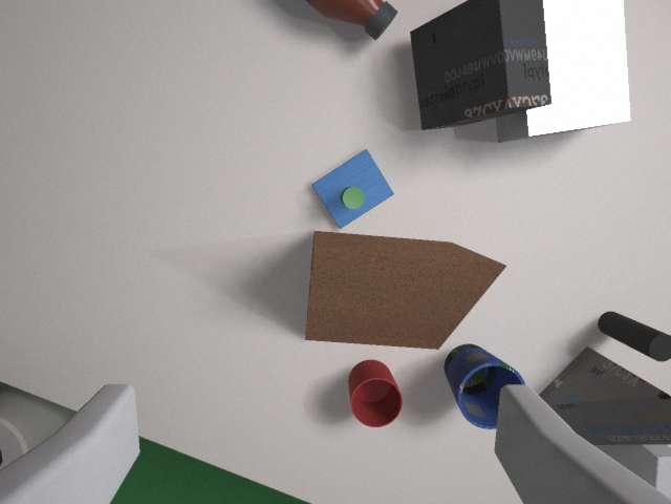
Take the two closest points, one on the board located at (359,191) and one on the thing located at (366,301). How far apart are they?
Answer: 0.4 centimeters
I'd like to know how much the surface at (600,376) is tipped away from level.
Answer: 90 degrees
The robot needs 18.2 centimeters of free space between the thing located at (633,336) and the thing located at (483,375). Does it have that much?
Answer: nope
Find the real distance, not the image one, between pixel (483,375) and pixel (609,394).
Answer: 11.5 centimeters
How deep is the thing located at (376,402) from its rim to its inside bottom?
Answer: 4.8 centimeters
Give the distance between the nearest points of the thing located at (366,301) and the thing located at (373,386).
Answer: 1.6 centimeters
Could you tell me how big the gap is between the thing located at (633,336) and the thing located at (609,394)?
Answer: 2.1 centimeters
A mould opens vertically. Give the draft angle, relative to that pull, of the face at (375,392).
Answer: 90 degrees
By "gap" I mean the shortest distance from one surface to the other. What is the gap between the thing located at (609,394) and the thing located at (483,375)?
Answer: 5.5 centimeters
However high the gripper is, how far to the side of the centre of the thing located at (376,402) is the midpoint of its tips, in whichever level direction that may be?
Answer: 14.8 centimeters
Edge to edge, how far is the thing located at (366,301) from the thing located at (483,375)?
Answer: 1.2 centimeters
